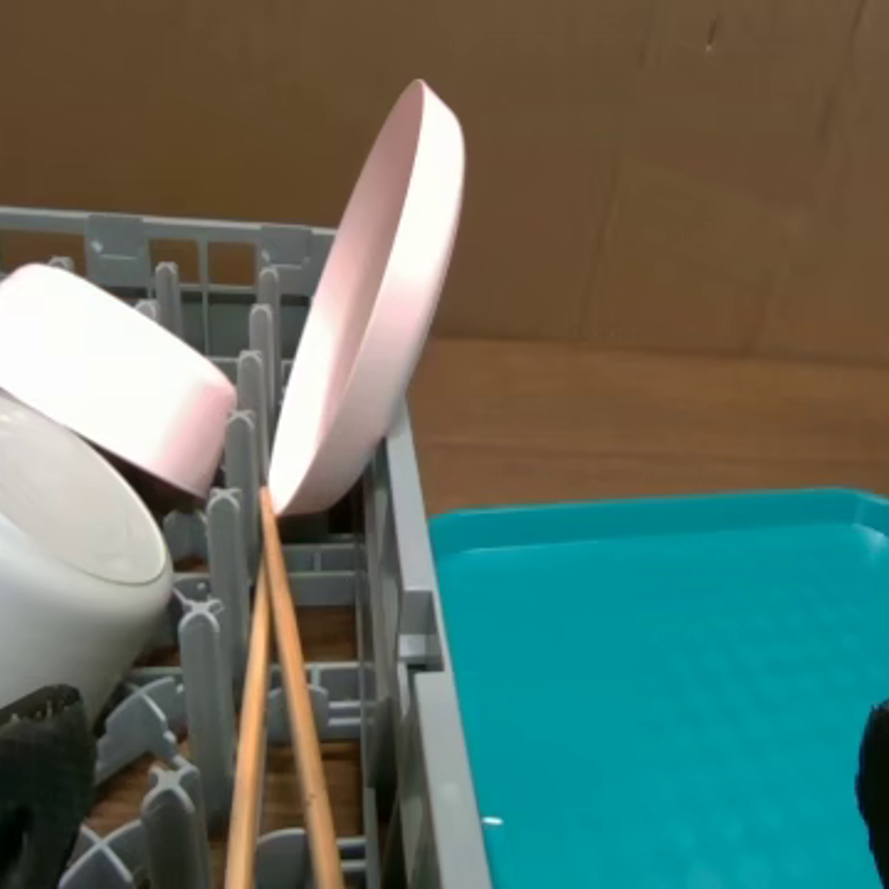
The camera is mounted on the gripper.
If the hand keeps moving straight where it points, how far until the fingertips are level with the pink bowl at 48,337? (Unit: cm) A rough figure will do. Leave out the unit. 20
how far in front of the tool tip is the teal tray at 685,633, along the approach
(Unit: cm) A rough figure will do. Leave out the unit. 21
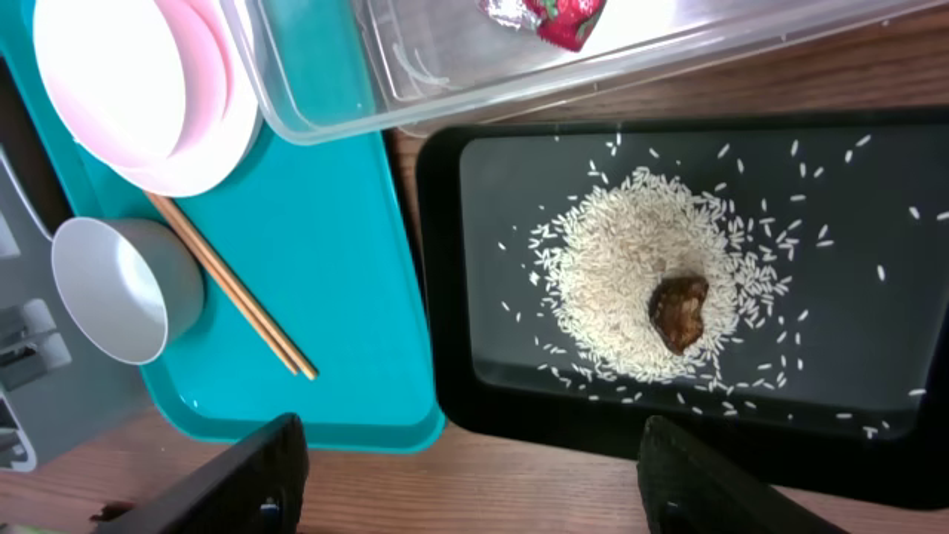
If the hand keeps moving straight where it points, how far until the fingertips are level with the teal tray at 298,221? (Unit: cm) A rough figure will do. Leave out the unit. 26
